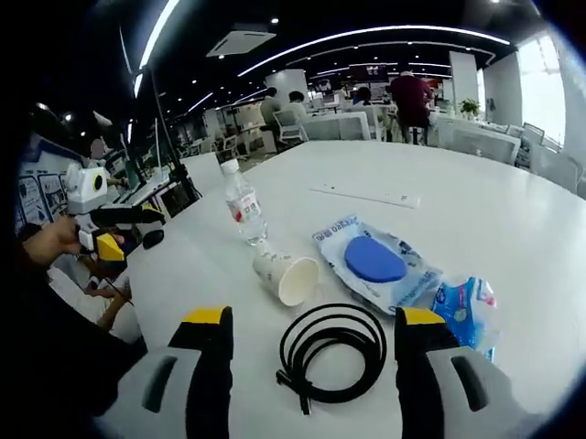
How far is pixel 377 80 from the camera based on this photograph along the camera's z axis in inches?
94.53

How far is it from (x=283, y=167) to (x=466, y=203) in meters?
0.708

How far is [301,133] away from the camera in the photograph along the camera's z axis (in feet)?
3.982

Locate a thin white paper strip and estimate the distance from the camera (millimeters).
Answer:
(366,195), 499 millimeters

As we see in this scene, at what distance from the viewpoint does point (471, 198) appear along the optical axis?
396 mm

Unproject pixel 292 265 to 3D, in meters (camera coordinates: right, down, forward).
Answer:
(-0.022, 0.054, 0.248)

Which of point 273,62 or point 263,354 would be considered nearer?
point 263,354

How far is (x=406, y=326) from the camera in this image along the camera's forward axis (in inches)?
3.03

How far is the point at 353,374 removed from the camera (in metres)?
0.175

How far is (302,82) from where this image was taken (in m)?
4.004

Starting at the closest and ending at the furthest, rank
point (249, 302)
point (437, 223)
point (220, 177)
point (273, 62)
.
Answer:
point (249, 302) → point (437, 223) → point (220, 177) → point (273, 62)

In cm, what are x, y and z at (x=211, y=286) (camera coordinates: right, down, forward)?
(-19.3, 12.3, 33.2)

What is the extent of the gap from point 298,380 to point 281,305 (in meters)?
0.127

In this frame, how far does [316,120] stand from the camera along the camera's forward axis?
109.4 centimetres

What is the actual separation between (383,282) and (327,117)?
1071mm

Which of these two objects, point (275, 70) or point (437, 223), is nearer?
point (437, 223)

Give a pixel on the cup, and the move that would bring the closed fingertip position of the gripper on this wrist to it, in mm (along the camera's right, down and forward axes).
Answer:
[287, 274], offset (-39, 11, 119)

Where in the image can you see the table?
(513, 209)

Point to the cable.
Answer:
(330, 352)

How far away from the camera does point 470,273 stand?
23.7 centimetres

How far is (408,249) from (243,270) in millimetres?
309
